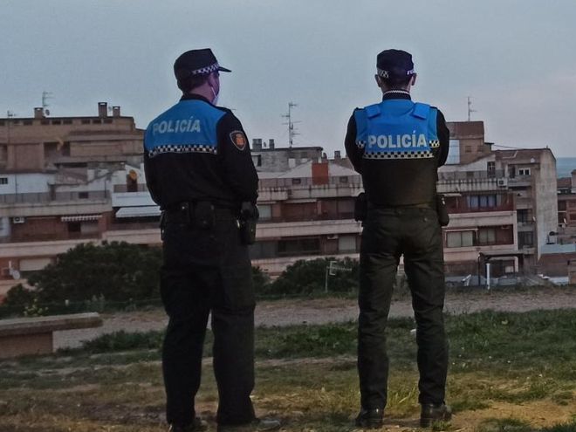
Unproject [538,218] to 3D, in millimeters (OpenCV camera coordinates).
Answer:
(12136, 127, 51153)

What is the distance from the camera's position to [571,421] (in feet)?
17.0

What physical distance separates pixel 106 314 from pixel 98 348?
478 centimetres

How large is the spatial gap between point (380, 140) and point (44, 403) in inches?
103

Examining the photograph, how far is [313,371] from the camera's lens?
7318mm

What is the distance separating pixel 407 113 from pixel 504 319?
193 inches

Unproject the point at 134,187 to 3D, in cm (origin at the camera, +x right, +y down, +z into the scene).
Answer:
(-910, -171, 6321)

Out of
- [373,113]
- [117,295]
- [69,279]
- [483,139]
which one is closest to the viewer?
[373,113]

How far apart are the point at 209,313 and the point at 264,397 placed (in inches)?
38.7

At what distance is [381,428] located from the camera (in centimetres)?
522

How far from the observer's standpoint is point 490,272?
19.5 meters

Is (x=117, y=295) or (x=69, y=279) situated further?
(x=69, y=279)

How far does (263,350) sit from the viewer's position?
28.3 ft

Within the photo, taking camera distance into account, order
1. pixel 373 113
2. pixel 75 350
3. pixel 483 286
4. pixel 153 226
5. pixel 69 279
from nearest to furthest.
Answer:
pixel 373 113 → pixel 75 350 → pixel 483 286 → pixel 69 279 → pixel 153 226

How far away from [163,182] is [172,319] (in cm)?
70

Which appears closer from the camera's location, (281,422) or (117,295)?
(281,422)

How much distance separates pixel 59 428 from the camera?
5.40 meters

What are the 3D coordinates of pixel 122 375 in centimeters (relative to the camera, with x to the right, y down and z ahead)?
(-118, 114, 758)

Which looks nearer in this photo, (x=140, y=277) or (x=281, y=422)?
(x=281, y=422)

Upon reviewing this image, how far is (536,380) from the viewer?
20.7 feet

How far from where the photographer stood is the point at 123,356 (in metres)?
8.90

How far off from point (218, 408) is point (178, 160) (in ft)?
4.10

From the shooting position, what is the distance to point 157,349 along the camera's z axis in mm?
9320
